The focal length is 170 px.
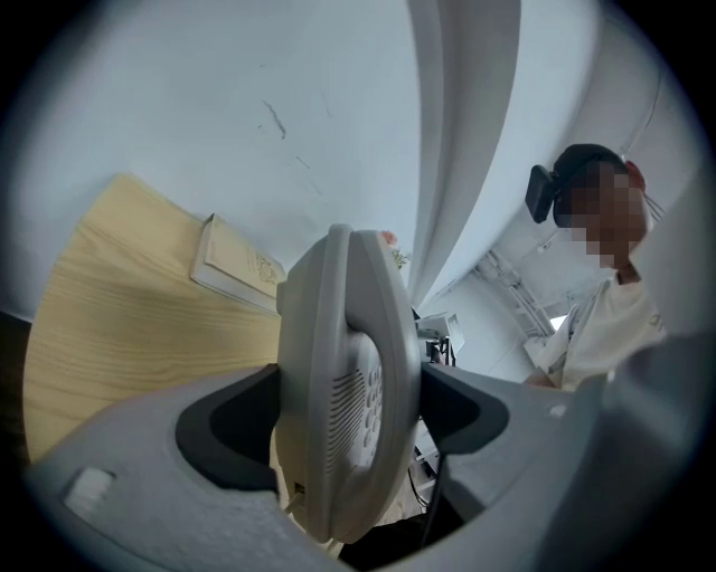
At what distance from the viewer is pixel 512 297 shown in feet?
8.472

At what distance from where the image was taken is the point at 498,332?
9.347 ft

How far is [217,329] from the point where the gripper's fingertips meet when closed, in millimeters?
242

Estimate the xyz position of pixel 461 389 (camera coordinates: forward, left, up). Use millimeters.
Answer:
(64, -49, -49)

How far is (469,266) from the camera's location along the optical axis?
2411 millimetres

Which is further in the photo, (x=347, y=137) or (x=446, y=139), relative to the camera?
(x=446, y=139)

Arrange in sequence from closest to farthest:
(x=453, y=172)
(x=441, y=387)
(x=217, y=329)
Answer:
(x=441, y=387) < (x=217, y=329) < (x=453, y=172)

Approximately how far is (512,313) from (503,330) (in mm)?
407

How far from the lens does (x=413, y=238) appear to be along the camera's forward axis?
3.002 feet

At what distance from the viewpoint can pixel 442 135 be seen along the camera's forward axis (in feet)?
1.359

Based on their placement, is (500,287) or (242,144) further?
(500,287)

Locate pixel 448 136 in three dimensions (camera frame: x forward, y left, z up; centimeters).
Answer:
(42.6, -31.1, 50.5)

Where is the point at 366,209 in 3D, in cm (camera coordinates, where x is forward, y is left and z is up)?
(54.6, -3.2, 25.5)

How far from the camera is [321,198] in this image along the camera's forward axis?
0.424 meters

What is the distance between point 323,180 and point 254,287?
0.306 m

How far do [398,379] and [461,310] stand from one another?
3.754 metres

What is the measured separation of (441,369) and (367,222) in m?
0.591

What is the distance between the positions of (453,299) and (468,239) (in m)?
2.684

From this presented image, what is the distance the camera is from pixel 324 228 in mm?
520

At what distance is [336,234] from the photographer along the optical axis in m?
0.105

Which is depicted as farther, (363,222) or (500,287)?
(500,287)

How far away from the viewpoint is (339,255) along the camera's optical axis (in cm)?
10.2

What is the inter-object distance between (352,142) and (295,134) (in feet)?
0.455

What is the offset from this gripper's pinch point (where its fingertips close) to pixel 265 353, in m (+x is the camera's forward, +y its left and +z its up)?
(0.174, 0.180, -0.078)

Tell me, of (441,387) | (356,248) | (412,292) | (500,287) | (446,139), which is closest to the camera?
(441,387)

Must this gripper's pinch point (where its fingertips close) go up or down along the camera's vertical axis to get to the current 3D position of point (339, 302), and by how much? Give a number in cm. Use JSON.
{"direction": "up", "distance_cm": 4.3}

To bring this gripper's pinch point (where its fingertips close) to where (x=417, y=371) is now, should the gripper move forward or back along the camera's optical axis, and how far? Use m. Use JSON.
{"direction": "back", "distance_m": 0.026}
